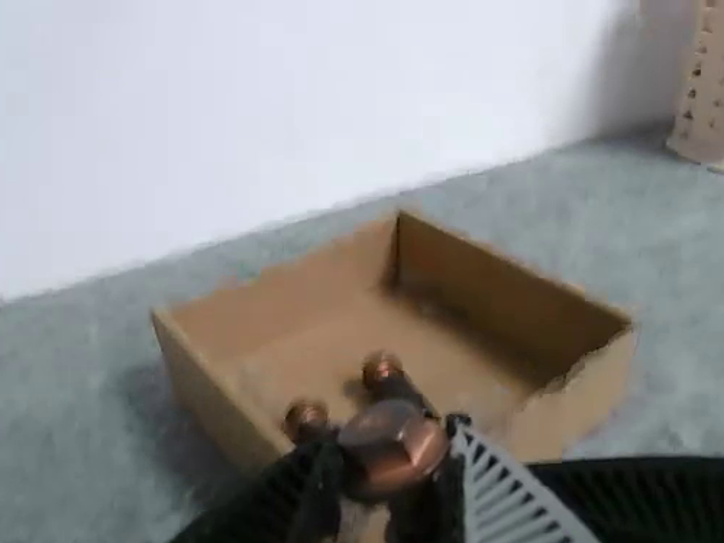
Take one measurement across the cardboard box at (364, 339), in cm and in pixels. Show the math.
Actual size ≈ 20.9 cm
Endpoints: (160, 347), (632, 330)
Size in pixels = √((632 - 160)² + (347 - 330)²) = 472 px
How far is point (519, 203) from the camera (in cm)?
48.5
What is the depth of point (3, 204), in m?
0.39
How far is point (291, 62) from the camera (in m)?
0.43
